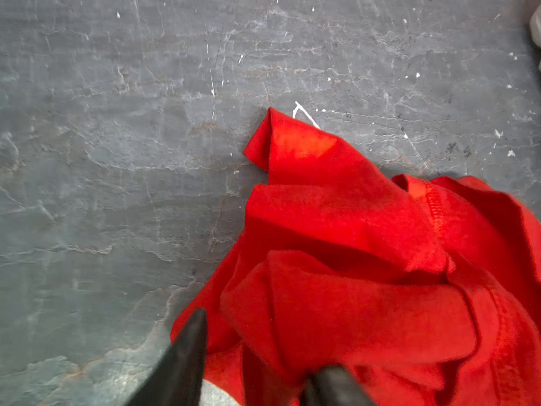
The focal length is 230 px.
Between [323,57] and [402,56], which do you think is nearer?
[323,57]

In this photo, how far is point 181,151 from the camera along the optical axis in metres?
0.17

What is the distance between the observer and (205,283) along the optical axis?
15.7 cm

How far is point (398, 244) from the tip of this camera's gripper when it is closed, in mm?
78

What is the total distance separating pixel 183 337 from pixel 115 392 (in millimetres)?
107

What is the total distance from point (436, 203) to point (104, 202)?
0.23 meters

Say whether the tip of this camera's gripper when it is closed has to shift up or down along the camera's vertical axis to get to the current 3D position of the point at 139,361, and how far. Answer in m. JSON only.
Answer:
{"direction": "down", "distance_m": 0.045}

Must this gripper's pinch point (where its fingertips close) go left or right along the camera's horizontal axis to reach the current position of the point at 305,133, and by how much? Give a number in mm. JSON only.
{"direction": "right", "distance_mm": 34}

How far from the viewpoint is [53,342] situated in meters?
0.13

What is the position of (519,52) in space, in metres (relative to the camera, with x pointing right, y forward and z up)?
(0.333, 0.328, 0.189)

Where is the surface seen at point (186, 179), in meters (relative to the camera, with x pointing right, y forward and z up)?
(-0.064, 0.167, 0.017)

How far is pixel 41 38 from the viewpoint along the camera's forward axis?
0.15m

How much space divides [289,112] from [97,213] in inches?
6.64

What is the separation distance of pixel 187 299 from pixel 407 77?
0.30 m

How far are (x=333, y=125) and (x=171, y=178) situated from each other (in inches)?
5.94

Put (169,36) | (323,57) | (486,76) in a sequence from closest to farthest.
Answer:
(169,36) → (323,57) → (486,76)

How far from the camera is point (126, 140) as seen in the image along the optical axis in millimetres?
159

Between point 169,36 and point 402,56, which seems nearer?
point 169,36

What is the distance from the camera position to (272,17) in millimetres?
220

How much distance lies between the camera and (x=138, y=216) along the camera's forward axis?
152mm

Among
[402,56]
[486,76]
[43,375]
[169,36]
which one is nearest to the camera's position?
[43,375]

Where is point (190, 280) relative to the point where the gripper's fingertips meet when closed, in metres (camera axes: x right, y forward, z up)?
(-0.047, 0.059, -0.003)

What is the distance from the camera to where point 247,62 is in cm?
20.2

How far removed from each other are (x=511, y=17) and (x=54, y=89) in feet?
1.84

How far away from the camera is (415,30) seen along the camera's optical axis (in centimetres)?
27.7

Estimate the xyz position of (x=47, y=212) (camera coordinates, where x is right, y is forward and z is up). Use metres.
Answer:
(-0.147, 0.137, -0.006)

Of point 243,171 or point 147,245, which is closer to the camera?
point 147,245
